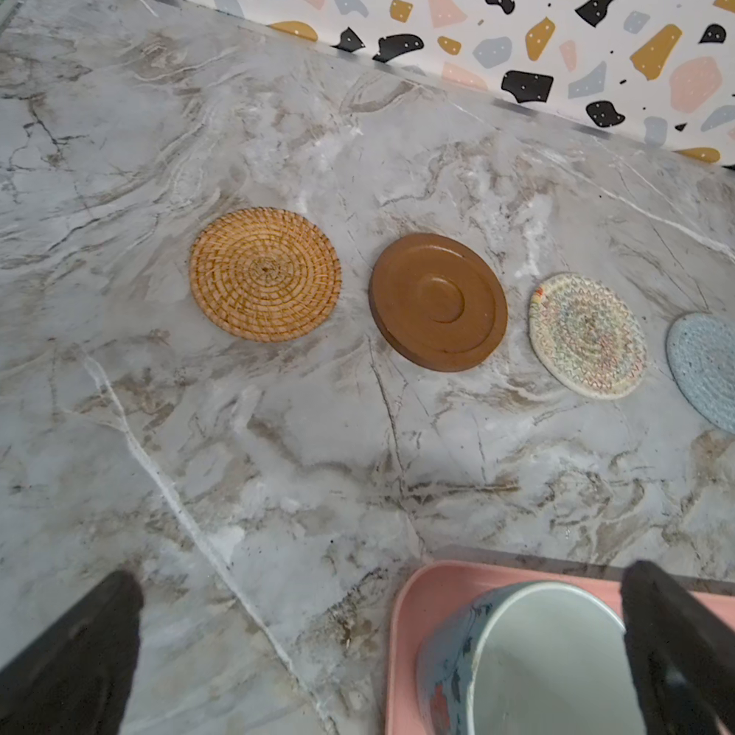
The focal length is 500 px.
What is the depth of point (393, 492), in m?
0.313
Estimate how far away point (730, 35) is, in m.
0.497
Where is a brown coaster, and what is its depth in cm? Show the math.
Location: (433, 294)
Edge pixels: (380, 256), (493, 349)
Size in pixels = sqrt((493 - 380)^2 + (349 - 256)^2) = 146 px
True size ≈ 10.7 cm
Depth = focal length * true size / size in pixels = 500 * 10.7 / 146 = 36.6 cm
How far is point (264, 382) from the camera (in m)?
0.325
